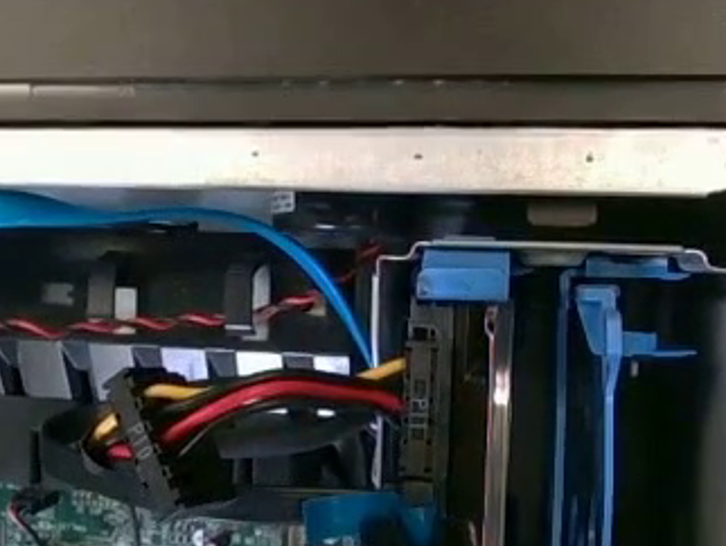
Query: Is the spot at (x=600, y=285) at a shallower depth than the spot at (x=494, y=34)?
1: No
2: Yes
Result: 1
Query: Between the spot at (x=204, y=229) and the spot at (x=501, y=364), which is at greater depth?
1: the spot at (x=501, y=364)
2: the spot at (x=204, y=229)
Result: 2
Query: Estimate the camera's range to the spot at (x=591, y=526).
1: 19 centimetres
2: 34 centimetres
Result: 1
Query: need distance the spot at (x=652, y=481) to the spot at (x=600, y=285)
1: 5 centimetres
2: 2 centimetres
3: 3 centimetres
4: 1 centimetre
Result: 1
Query: What is the distance between the camera and the spot at (x=652, y=481)?
1: 6 centimetres
2: 20 centimetres
3: 37 centimetres
4: 11 centimetres
Result: 2
Query: What's the distance to the spot at (x=612, y=420) from the camera position?
1: 31 centimetres
2: 18 centimetres
3: 54 centimetres
4: 92 centimetres
Result: 2
